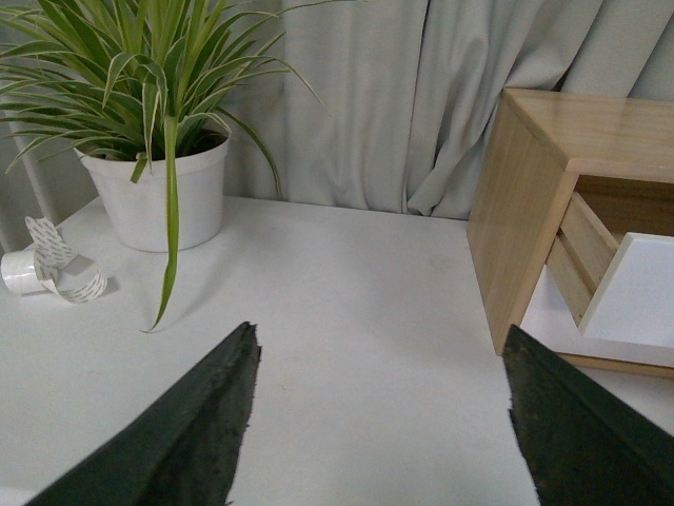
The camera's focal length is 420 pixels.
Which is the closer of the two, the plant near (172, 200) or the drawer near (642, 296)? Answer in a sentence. In the comparison between the plant near (172, 200) and the drawer near (642, 296), the closer to the camera is the drawer.
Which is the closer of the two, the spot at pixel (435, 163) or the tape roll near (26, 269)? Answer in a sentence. In the comparison between the spot at pixel (435, 163) and the tape roll near (26, 269), the closer to the camera is the tape roll near (26, 269).
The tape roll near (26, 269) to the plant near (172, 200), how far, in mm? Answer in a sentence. From the tape roll near (26, 269) to the plant near (172, 200) it is 188 millimeters.
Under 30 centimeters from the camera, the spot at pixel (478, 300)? no
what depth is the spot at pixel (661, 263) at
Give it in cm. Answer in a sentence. The spot at pixel (661, 263) is at a depth of 24 centimeters.
